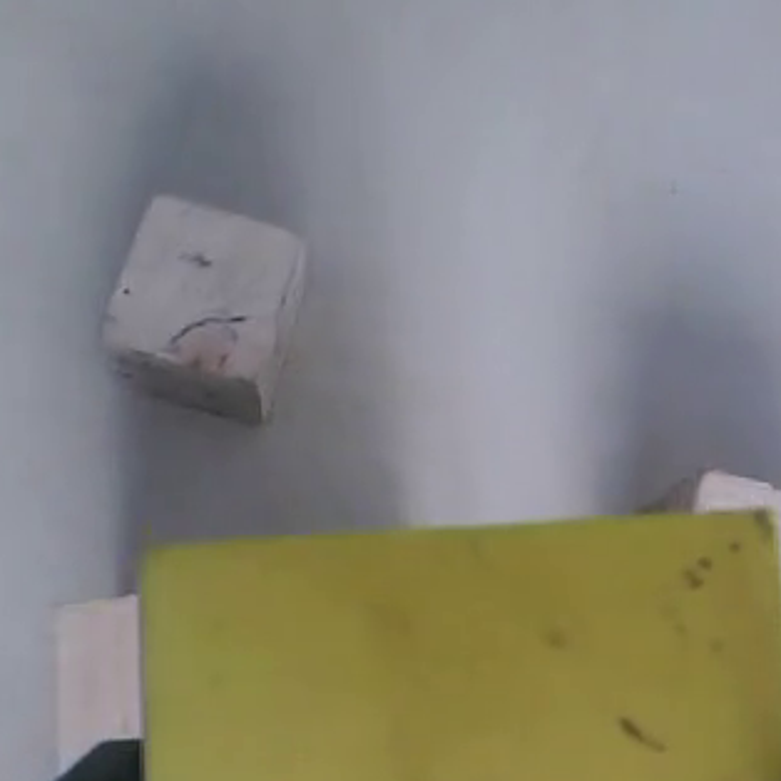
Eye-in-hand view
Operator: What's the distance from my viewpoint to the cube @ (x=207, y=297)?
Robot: About 12 inches from the camera.
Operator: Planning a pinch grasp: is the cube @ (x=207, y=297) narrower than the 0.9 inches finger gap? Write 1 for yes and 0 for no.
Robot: 0
